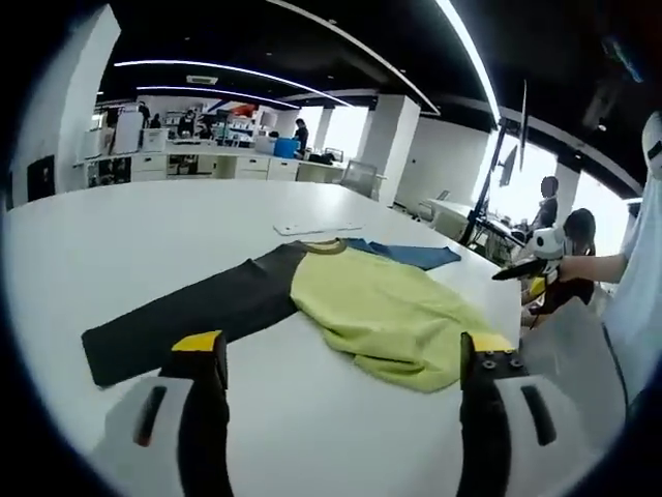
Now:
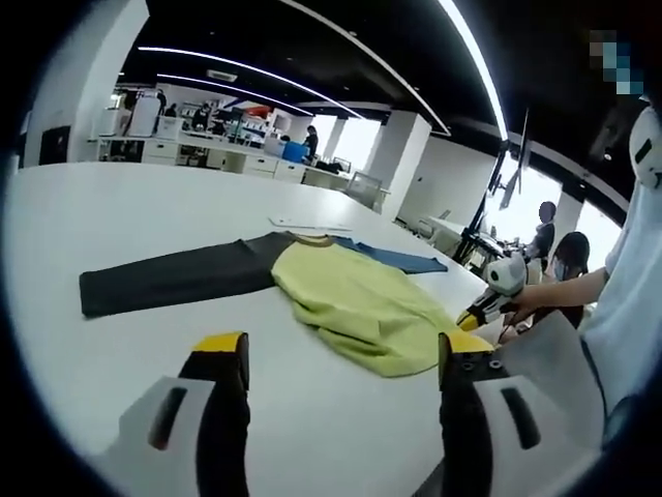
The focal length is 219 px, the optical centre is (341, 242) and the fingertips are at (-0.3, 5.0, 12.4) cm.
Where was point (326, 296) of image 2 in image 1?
[354, 315]
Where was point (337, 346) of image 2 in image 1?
[375, 370]
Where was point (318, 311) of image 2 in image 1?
[350, 335]
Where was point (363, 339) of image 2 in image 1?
[403, 359]
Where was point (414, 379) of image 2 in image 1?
[451, 389]
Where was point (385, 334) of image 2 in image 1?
[420, 348]
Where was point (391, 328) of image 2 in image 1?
[424, 339]
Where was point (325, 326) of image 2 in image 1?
[362, 353]
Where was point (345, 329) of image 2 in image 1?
[384, 353]
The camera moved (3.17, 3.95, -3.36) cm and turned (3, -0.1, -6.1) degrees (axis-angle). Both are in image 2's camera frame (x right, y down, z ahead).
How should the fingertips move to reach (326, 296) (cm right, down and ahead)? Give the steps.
Same point in image 1: (354, 315)
Lens distortion: small
With the camera's turn undone = (354, 315) rotated by (-3, 0.1, 6.1) degrees = (346, 329)
Disparity in y = 329 − 296 = 33 px
Pixels from centre = 329 − 242 = 87 px
Depth = (focal length × move down − pixels from centre × move ahead) ÷ disparity = (219 × 3.95 − 87 × (-3.36)) ÷ 33 = (865.05 − (-292.32)) ÷ 33 = 1157.37 ÷ 33 = 35.1 cm
Right of the camera ≈ -2.5 cm
Down from the camera ≈ 8.9 cm
From the fingertips = (right, down, depth) − fingertips = (-2.5, 8.9, 35.1) − (-0.3, 5.0, 12.4) = (-2.2, 3.9, 22.7) cm
Between the fingers? no
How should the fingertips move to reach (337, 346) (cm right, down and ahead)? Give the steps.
Same point in image 1: (375, 370)
Lens distortion: too large to triangulate
Estimated depth ≈ 25.6 cm
Right of the camera ≈ -0.5 cm
Down from the camera ≈ 13.2 cm
From the fingertips = (right, down, depth) − fingertips = (-0.5, 13.2, 25.6) − (-0.3, 5.0, 12.4) = (-0.2, 8.2, 13.2) cm
Between the fingers? no
